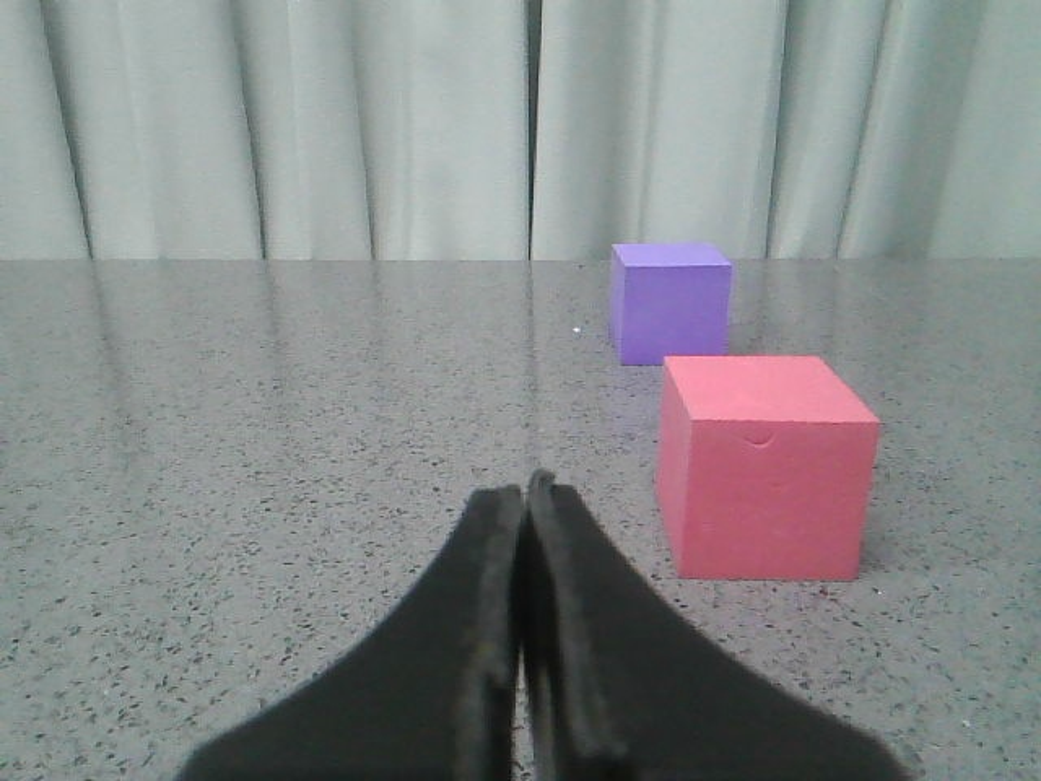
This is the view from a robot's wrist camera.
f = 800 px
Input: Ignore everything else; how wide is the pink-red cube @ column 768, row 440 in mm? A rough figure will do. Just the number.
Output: 76
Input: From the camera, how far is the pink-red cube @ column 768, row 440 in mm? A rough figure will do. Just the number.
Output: 252
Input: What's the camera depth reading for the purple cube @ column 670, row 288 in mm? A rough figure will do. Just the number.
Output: 449
